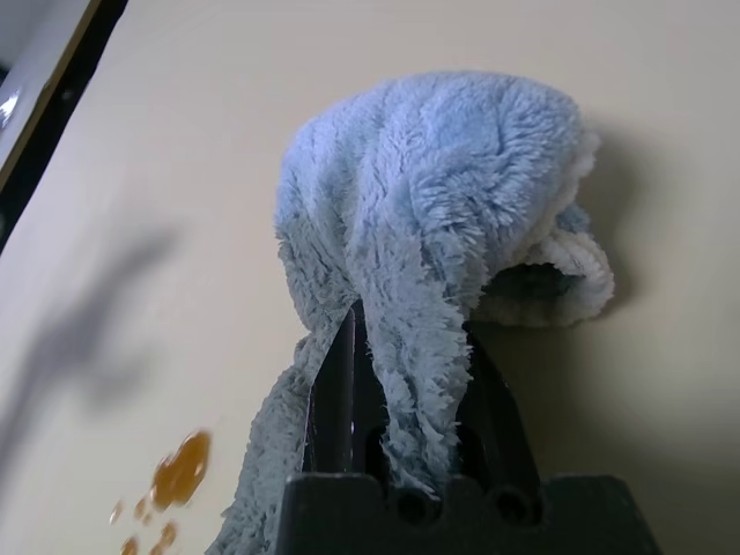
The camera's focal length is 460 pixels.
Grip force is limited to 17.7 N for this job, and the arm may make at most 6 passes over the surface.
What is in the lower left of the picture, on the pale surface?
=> Drops of amber-brown liquid
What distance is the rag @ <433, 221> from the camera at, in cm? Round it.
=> 9 centimeters or so.
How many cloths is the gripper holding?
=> One
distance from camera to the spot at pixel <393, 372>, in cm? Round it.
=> Around 8 centimeters.
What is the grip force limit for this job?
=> The grip force limit is 17.7 N.
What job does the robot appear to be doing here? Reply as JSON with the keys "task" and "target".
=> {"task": "wiping up a spill", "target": "brown liquid on the table"}
